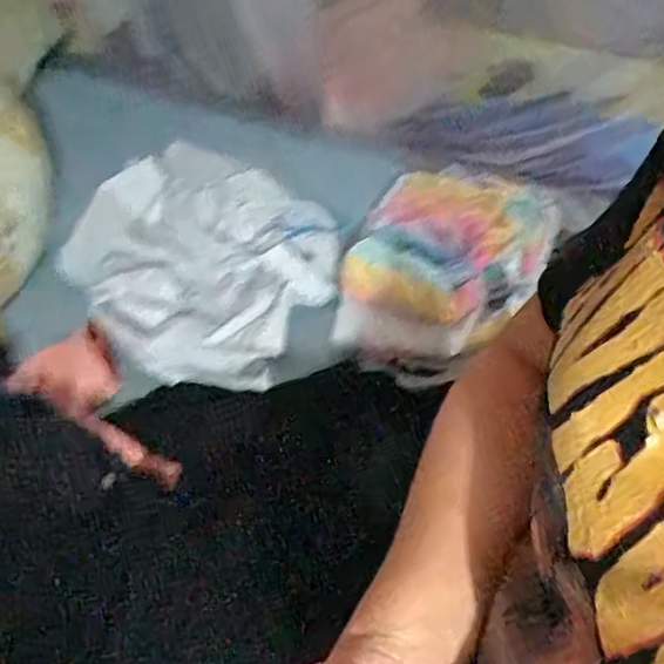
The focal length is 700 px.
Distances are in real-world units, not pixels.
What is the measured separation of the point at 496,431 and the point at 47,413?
23.51 inches

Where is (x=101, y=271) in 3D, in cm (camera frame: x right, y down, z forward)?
(-29.9, -7.8, 91.4)

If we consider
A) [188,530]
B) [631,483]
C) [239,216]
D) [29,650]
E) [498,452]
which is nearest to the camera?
[631,483]

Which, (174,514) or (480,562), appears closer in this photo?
(480,562)

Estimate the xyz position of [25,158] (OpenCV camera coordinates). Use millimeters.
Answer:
(-464, -262, 1065)

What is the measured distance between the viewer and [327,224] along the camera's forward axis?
3.403ft

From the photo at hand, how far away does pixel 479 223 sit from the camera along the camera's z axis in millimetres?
821

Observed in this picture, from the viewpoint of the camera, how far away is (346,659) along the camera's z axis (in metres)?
0.285

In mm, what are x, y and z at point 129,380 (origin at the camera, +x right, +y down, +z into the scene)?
(-240, 58, 835)

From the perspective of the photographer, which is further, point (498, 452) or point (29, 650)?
point (29, 650)

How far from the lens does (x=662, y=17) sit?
4.995ft

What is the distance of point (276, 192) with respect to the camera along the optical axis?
1131 millimetres

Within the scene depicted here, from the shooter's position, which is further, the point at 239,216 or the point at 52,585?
the point at 239,216

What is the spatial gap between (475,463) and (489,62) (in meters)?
1.255

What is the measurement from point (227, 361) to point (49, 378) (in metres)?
0.205

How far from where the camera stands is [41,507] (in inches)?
27.85

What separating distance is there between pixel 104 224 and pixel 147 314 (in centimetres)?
21.0

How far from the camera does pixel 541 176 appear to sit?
112.4cm

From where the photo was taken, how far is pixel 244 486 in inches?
30.78

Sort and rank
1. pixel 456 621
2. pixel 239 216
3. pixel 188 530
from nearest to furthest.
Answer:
pixel 456 621 < pixel 188 530 < pixel 239 216

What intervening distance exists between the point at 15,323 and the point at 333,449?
451 mm

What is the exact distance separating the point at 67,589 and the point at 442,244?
0.540 metres

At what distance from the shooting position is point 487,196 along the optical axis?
84.0cm
